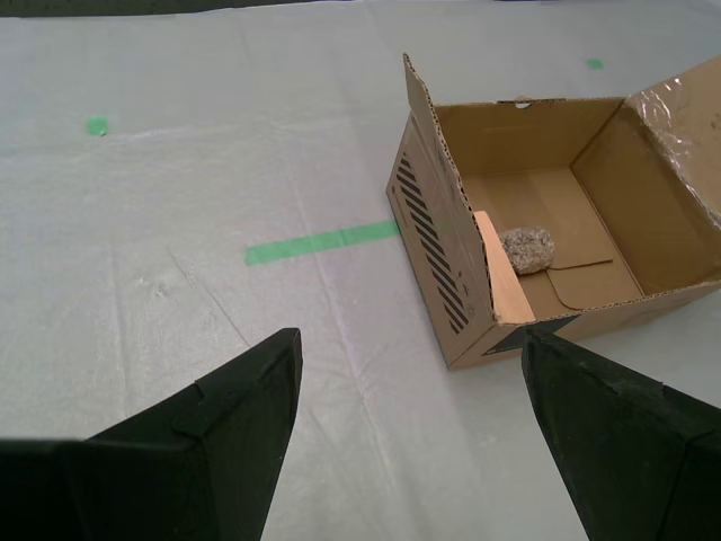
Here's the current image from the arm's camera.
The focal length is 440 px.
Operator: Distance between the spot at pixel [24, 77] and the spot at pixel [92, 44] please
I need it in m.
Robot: About 0.082 meters
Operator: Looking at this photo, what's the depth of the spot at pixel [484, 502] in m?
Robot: About 0.339 meters
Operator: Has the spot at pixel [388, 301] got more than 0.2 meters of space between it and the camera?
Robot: Yes
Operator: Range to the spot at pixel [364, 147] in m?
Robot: About 0.490 meters
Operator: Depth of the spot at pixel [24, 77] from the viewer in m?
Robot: About 0.453 meters
